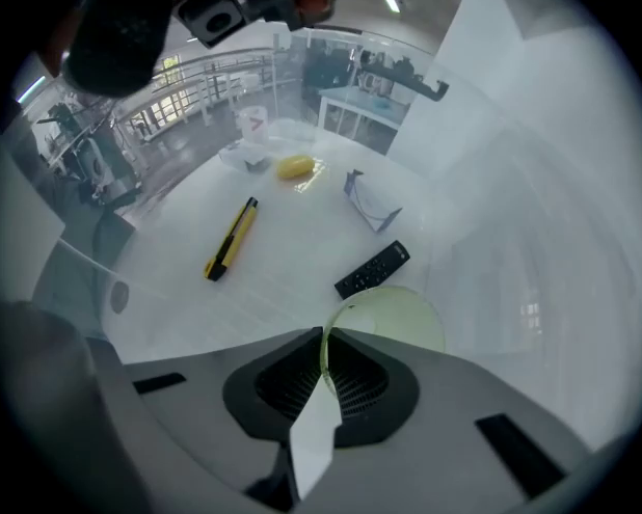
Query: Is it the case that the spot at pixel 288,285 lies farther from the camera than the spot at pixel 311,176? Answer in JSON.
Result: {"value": false}
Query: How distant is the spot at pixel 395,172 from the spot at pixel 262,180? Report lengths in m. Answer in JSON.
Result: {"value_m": 0.318}
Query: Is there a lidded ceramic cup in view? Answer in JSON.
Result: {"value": false}
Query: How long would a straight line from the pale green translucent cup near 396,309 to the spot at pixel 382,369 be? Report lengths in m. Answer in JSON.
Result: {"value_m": 0.077}
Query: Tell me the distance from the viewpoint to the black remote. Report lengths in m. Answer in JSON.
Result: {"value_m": 0.224}
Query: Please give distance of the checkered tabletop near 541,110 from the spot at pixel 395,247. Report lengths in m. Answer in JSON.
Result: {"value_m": null}
